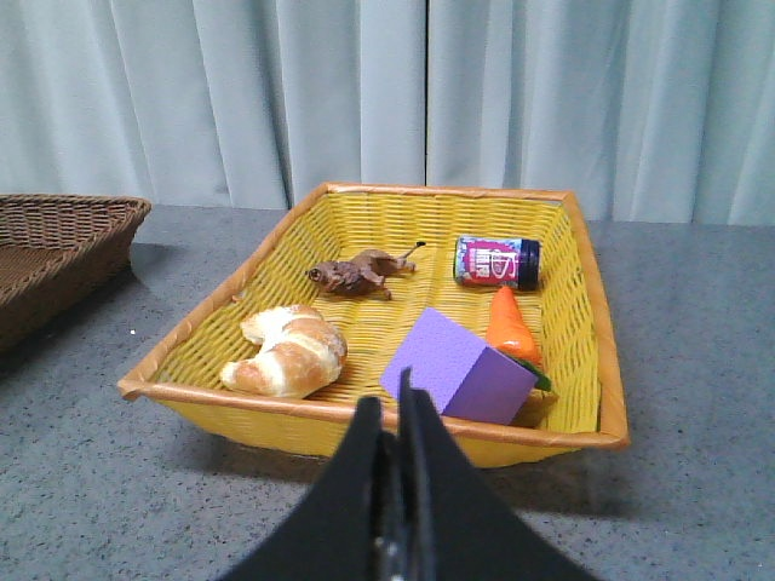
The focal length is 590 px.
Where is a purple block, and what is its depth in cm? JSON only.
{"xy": [460, 367], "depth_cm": 34.2}
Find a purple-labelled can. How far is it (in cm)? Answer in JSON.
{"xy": [497, 259], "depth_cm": 55.2}
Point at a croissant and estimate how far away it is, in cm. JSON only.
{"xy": [288, 351], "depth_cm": 40.7}
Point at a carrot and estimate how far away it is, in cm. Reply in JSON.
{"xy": [511, 324], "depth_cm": 44.7}
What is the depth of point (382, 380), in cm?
38.0
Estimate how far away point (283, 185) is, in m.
0.834
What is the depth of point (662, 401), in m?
0.436
